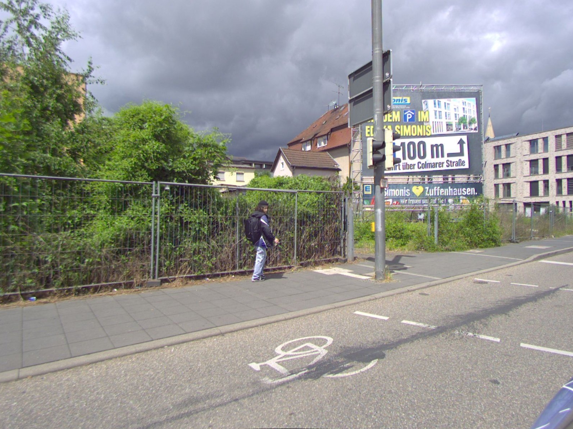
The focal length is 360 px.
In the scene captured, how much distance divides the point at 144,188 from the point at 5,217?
2316mm

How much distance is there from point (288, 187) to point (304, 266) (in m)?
2.58

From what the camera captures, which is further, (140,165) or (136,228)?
(140,165)

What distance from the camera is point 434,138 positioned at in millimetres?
17103

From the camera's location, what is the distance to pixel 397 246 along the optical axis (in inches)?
545

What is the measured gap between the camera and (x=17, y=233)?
6.13 meters

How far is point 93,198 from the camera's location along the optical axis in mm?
7251

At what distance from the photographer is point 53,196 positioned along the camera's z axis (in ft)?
28.3

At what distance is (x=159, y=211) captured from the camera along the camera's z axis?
694cm

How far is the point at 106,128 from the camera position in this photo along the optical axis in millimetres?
9417

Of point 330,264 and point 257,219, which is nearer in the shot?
point 257,219

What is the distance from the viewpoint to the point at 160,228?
7140 millimetres

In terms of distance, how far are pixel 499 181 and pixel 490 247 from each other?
57.7m

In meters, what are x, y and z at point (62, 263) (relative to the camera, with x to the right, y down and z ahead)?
(-3.77, 0.79, 6.01)

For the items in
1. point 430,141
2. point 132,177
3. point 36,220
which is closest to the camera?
point 36,220

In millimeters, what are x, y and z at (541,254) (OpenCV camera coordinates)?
(8425, 1281, 11708)

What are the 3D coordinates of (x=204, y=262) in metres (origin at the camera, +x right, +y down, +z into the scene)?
(-1.75, 0.98, 7.58)

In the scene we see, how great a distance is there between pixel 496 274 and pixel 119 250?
8448 millimetres

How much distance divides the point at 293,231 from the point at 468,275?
4270mm

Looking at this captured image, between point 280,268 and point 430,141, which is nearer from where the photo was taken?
point 280,268

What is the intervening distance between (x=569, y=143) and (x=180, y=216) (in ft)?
213

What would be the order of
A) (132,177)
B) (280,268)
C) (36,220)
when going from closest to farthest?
(36,220) → (132,177) → (280,268)

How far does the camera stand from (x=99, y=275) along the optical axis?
21.3 feet
